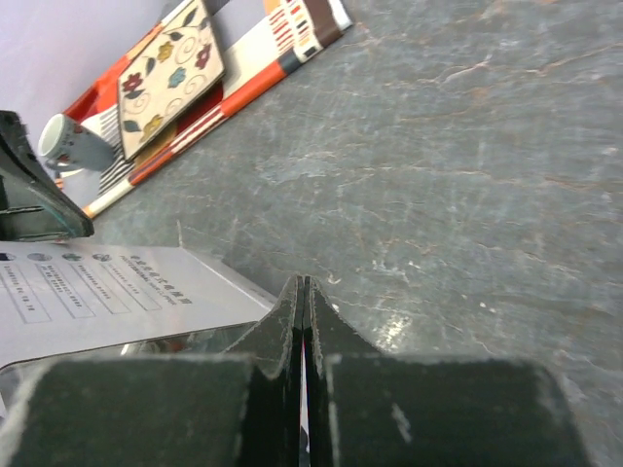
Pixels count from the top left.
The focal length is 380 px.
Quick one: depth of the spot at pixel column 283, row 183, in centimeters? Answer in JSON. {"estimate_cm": 40.1}
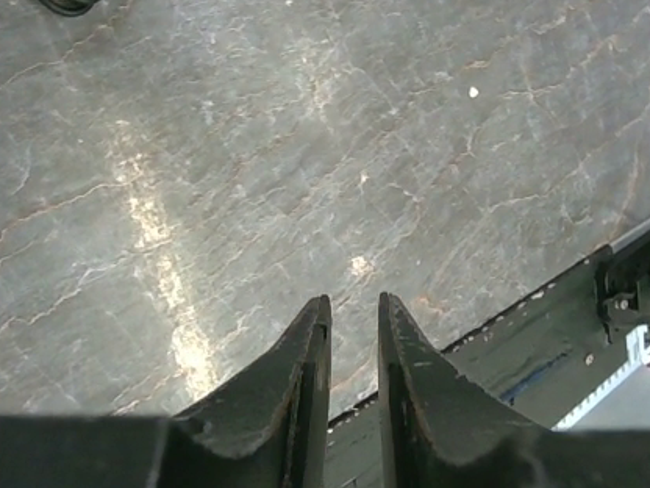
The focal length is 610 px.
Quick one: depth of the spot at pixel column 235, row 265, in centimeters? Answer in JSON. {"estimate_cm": 29.6}
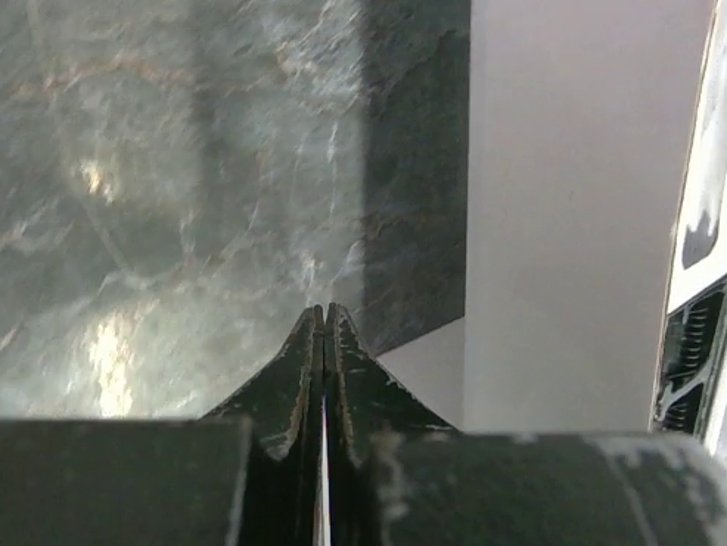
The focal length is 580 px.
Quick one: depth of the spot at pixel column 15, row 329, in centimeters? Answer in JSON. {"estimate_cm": 13.4}
